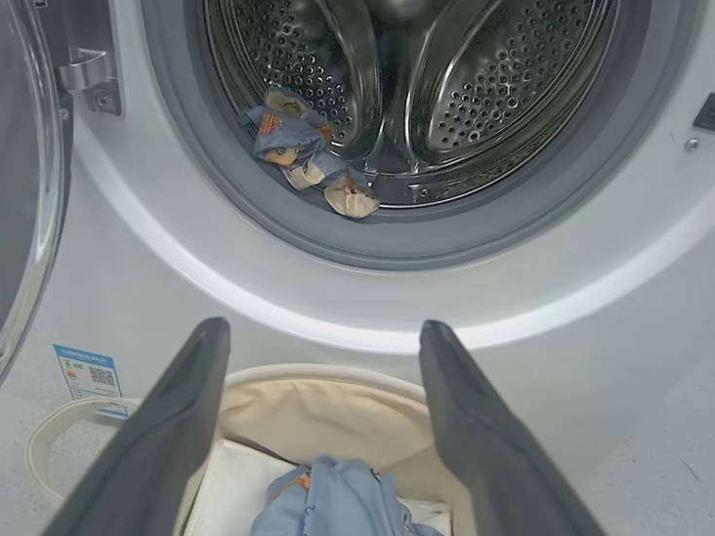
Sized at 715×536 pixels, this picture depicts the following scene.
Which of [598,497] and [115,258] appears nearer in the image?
[115,258]

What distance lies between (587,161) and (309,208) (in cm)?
22.1

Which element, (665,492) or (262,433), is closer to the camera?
(262,433)

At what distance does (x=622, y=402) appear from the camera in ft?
1.48

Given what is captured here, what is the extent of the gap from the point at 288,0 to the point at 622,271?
0.48 meters

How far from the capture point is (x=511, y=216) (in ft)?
1.21

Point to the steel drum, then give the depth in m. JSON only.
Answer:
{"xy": [480, 57], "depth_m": 0.607}

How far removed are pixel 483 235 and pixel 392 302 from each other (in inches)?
4.06

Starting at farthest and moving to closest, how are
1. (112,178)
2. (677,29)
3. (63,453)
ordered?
(63,453) > (112,178) > (677,29)

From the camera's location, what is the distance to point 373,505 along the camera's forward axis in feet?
1.34

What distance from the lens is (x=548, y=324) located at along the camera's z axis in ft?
1.33

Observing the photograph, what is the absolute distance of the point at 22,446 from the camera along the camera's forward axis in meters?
0.56

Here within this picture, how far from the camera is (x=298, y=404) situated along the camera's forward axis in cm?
46.2

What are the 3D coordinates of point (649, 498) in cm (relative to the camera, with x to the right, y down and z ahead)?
(38.2, 30.3, 62.8)

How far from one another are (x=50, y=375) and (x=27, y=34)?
49.5 cm

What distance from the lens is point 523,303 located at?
0.41 m

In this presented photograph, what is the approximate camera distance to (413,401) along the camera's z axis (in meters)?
0.45

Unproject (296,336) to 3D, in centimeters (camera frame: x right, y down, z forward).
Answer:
(-5.6, 6.4, 44.5)
